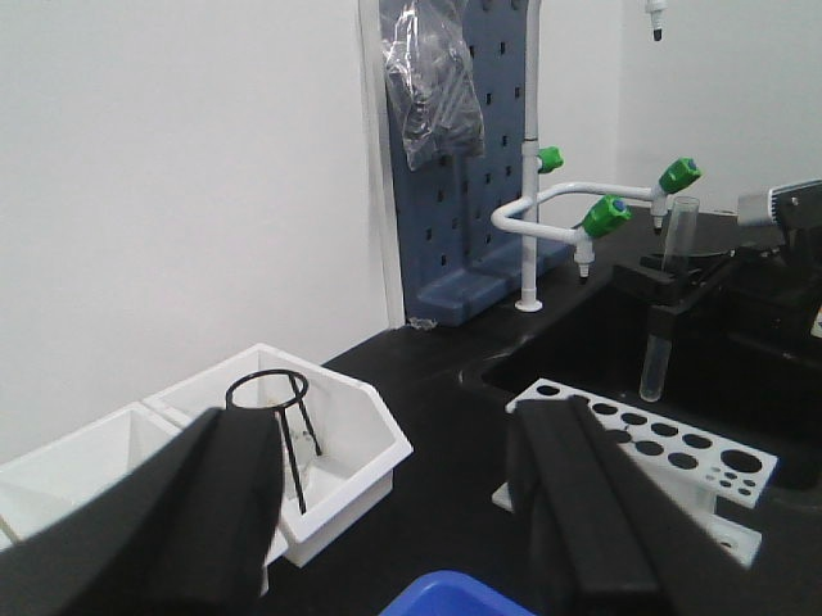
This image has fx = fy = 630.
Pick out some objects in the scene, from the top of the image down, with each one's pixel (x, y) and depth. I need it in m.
1. clear plastic bag: [434, 104]; 0.897 m
2. white lab faucet: [520, 217]; 1.043 m
3. blue pegboard: [455, 265]; 1.113 m
4. white plastic bin: [361, 443]; 0.677 m
5. white perforated rack: [691, 465]; 0.538 m
6. white plastic bin: [40, 487]; 0.590 m

